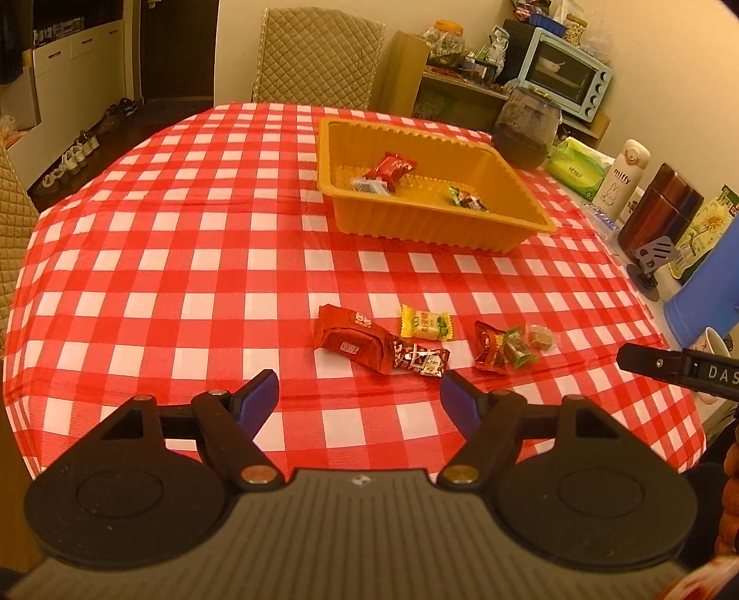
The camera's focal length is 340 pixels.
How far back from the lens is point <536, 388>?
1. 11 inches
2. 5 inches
1.

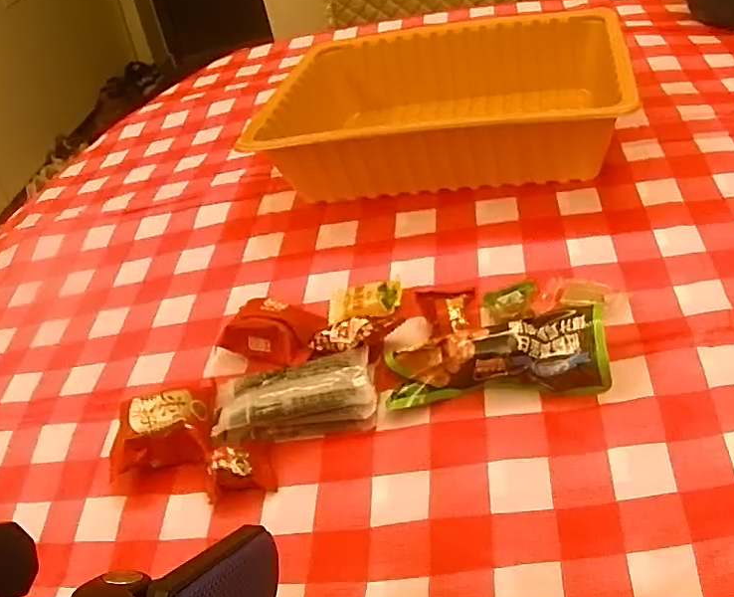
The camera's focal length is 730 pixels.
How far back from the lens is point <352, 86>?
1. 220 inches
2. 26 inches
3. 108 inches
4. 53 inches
2.

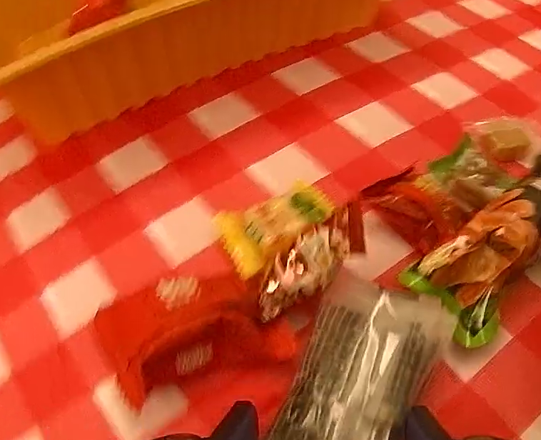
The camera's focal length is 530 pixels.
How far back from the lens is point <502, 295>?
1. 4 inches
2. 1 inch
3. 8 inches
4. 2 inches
3.

